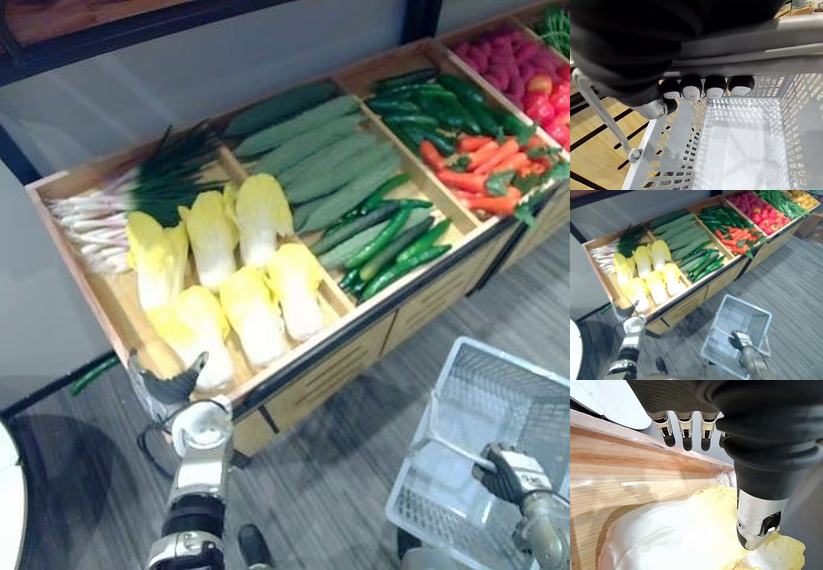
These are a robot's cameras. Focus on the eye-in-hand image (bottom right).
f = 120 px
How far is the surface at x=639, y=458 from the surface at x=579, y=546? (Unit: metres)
0.11
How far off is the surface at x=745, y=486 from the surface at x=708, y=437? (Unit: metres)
0.11
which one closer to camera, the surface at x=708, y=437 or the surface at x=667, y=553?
surface at x=667, y=553
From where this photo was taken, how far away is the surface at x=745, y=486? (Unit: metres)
0.07
